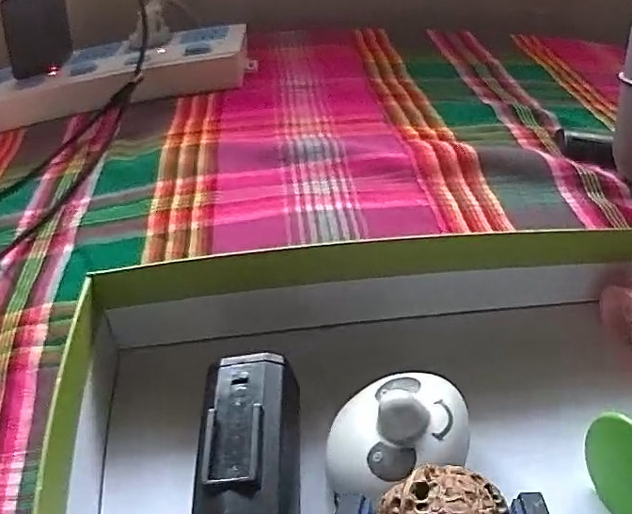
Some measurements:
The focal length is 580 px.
Between the white rounded gadget at [399, 434] and the shallow white box at [102, 327], the one more in the foreground is the white rounded gadget.
The photo places the surface at [125, 364] at a depth of 0.190 meters.
Checking the surface at [248, 86] against the surface at [195, 174], the farther from the camera turns out to be the surface at [248, 86].
Relative to the camera, the white power strip at [102, 76] sits at a depth of 0.360 meters.
The surface at [144, 155] sits 0.308 meters from the camera.
In camera coordinates, the surface at [430, 76] has a depth of 0.388 meters.
The distance of the shallow white box at [102, 327] from the white power strip at [102, 76] is about 0.241 meters.
